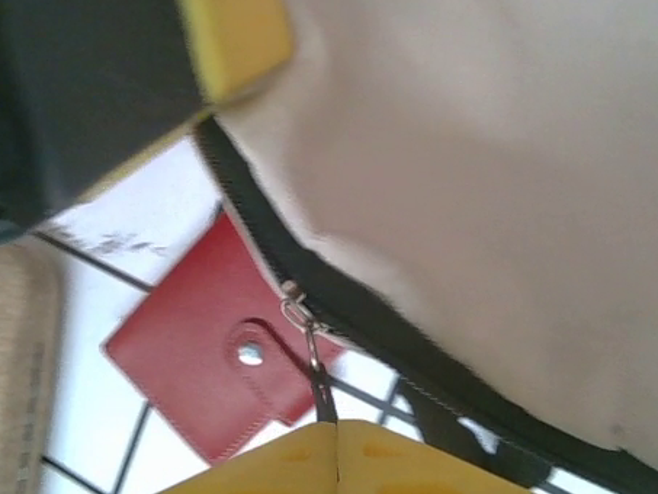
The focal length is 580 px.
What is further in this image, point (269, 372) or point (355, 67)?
point (269, 372)

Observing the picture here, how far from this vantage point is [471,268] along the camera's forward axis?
0.576 feet

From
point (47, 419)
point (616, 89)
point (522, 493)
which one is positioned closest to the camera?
point (522, 493)

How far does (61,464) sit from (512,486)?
0.267 meters

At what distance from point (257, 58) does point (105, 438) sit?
0.211 metres

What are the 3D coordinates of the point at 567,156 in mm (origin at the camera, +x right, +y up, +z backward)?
(74, 28, -178)

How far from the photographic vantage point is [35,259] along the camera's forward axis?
0.259 metres

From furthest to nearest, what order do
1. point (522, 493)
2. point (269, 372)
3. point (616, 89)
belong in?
point (269, 372) > point (616, 89) > point (522, 493)

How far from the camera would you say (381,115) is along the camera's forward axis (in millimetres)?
177

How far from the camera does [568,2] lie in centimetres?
17.1

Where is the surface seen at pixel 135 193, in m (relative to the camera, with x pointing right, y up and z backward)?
(-0.089, 0.025, -0.264)

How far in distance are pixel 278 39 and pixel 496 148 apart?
0.256 ft

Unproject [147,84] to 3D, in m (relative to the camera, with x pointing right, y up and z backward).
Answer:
(-0.035, 0.031, -0.108)

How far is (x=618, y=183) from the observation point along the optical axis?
0.586 ft

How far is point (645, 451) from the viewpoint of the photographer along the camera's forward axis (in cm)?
17.6

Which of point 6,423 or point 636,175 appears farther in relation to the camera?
point 6,423

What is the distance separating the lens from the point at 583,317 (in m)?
0.181

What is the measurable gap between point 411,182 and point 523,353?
2.44 inches

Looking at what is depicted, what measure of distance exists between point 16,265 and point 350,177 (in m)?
0.167

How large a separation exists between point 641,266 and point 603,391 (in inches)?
1.62

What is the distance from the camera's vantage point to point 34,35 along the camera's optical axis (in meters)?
0.099

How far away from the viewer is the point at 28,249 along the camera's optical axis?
280 mm

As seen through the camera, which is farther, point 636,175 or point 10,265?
point 10,265
